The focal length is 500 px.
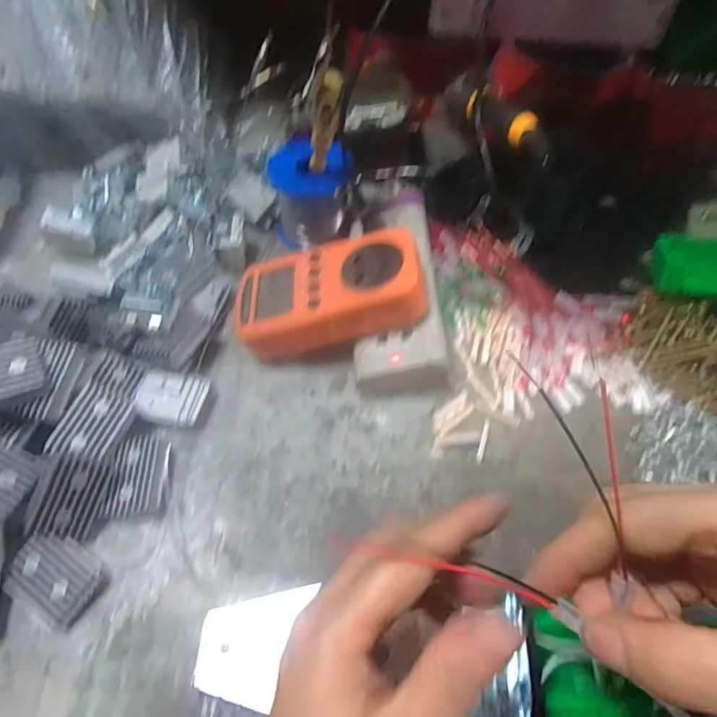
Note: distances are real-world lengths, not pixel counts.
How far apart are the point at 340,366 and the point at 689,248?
0.273 metres

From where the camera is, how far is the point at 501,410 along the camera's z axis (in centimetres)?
33.2

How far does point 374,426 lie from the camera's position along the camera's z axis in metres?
0.330

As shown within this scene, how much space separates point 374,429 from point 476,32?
1.176 feet

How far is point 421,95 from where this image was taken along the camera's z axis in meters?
0.501

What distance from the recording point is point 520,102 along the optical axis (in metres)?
0.432

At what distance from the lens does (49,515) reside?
0.893 feet

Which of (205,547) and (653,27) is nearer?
(205,547)

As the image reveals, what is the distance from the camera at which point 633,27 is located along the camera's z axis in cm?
41.8

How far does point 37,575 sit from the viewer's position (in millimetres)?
266

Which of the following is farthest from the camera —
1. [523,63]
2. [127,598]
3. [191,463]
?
[523,63]

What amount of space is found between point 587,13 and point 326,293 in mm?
337

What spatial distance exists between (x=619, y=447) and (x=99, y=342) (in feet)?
1.138

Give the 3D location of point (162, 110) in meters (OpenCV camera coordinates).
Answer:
(-0.166, -0.211, 0.423)

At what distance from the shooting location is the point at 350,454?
0.318 meters

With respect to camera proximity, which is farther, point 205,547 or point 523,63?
point 523,63

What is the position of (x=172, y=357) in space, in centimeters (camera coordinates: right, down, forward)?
(-12.1, -0.1, 32.4)

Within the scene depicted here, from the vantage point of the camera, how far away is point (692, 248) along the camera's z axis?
367 millimetres

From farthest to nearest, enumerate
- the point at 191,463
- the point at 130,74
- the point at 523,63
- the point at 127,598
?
1. the point at 523,63
2. the point at 130,74
3. the point at 191,463
4. the point at 127,598

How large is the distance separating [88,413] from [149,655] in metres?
0.138

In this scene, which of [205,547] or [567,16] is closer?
[205,547]

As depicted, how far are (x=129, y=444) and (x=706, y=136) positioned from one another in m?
0.568

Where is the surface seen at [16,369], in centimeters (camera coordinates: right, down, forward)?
(-19.3, 0.6, 28.0)
